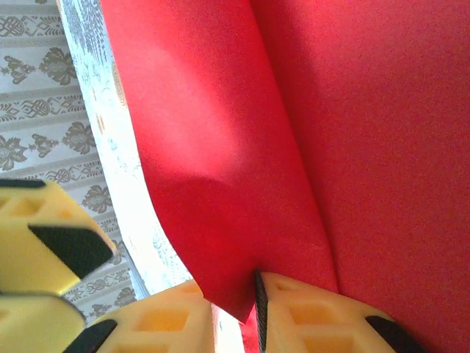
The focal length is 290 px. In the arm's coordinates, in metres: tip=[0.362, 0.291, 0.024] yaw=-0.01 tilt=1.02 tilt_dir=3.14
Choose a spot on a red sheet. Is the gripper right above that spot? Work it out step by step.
Red sheet: at (372, 73)
Going straight down, the gripper lands at: (274, 268)
Offset right in the picture ≈ 0.025 m
Offset up in the picture ≈ 0.066 m
Picture right, in the arm's axes = (cos(yaw), sin(yaw)) = (cos(-0.01), sin(-0.01)) = (1.000, -0.010)
Picture up, in the arm's axes = (-sin(yaw), cos(yaw)) = (0.010, 1.000)
Move = offset right × picture right + offset up × picture up = 0.025 × (1.000, -0.010) + 0.066 × (0.010, 1.000) = (0.026, 0.066) m
New position = tip + move = (0.362, 0.291) + (0.026, 0.066) = (0.388, 0.357) m
Distance to move = √(0.026² + 0.066²) = 0.071 m
Lined up (within 0.02 m)? 0.071 ≥ 0.02, so no
